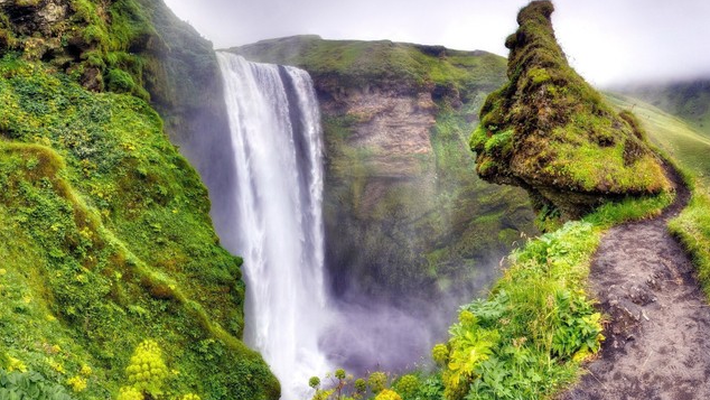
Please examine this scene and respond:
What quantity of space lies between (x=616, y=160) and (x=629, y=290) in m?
5.17

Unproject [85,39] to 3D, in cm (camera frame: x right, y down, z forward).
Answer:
(-871, -518, 1472)

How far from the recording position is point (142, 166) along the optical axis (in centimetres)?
1294

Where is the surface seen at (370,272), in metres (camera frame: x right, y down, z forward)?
(1.35, 6.26, 37.20)

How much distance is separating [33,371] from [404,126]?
3928cm

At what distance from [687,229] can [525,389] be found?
5.31 metres

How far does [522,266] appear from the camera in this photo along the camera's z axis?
7129 mm

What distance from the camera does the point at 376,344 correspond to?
106ft

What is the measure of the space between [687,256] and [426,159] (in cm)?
3484

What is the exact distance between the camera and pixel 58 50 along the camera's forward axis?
14107 mm

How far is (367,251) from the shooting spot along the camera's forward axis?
124ft

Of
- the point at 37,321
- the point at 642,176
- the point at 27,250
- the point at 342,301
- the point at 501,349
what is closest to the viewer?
the point at 501,349

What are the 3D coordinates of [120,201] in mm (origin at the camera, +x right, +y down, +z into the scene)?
(-6277, 41, 12001)

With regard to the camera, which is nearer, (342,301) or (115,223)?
(115,223)

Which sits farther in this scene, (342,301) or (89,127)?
(342,301)

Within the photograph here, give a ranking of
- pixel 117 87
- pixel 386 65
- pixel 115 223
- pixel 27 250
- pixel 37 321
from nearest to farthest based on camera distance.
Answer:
1. pixel 37 321
2. pixel 27 250
3. pixel 115 223
4. pixel 117 87
5. pixel 386 65

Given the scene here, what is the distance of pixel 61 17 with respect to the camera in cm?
1449

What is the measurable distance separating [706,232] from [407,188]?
110ft

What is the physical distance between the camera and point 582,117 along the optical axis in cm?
1113

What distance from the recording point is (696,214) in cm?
783

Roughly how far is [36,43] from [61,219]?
7.56 meters

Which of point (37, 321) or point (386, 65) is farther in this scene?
point (386, 65)

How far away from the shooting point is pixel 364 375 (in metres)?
27.8
